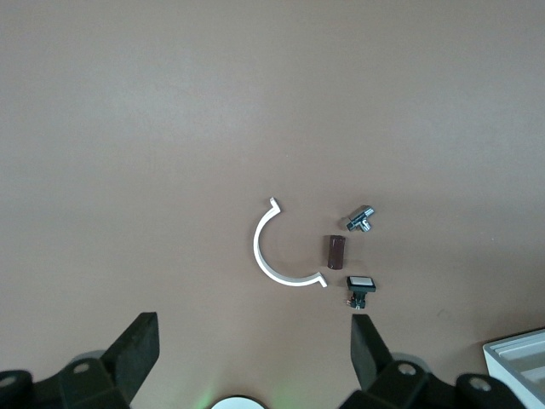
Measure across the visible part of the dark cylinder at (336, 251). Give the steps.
Physical size ≈ 6.6 cm
Edge pixels: (335, 269), (337, 235)
Size in pixels = √((337 − 335)² + (269 − 235)²) = 34 px
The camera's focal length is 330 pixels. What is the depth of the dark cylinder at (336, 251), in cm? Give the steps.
Distance = focal length × physical size ÷ size in pixels = 330 × 6.6 ÷ 34 = 64.1 cm
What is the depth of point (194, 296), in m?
0.675
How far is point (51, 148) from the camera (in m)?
0.628
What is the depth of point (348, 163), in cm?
61.5
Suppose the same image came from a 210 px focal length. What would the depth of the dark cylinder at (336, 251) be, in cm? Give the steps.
Distance = focal length × physical size ÷ size in pixels = 210 × 6.6 ÷ 34 = 40.8 cm
